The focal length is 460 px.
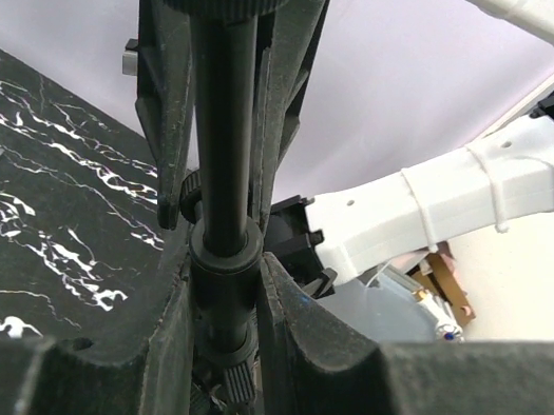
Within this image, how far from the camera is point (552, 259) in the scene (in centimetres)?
242.3

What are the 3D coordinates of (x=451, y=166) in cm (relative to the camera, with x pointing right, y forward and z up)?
(13.2, 36.1, 3.1)

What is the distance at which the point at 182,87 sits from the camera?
0.457 feet

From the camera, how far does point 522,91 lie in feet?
2.097

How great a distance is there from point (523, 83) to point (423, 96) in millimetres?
132

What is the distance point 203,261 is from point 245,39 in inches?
2.37

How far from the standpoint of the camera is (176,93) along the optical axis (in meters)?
0.139

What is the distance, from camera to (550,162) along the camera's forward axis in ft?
1.088

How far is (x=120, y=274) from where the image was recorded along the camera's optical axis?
1.339ft

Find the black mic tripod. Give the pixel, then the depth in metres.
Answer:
[225, 160], 0.096 metres

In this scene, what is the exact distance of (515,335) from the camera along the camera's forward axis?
7.565ft

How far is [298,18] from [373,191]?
0.797 ft

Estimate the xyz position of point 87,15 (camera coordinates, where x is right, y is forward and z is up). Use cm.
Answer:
(-22.7, 52.2, 23.0)

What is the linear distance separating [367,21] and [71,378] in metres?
0.584

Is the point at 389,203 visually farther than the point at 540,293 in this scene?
No

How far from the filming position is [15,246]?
0.350m

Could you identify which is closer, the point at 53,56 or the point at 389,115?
the point at 53,56

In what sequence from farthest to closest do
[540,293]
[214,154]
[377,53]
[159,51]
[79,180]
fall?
[540,293] → [377,53] → [79,180] → [159,51] → [214,154]
